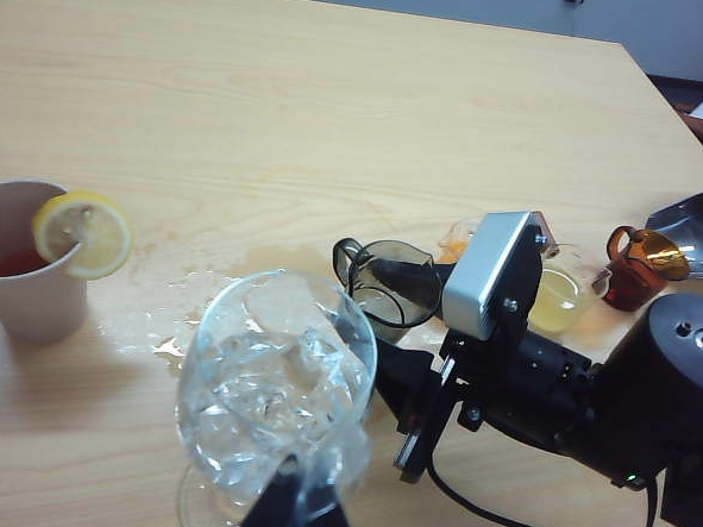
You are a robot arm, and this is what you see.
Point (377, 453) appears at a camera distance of 15.0in.
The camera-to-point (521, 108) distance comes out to 27.4in.
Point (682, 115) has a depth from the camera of 92.3in.
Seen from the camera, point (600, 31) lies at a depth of 87.3in.
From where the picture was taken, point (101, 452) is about 13.2in away.
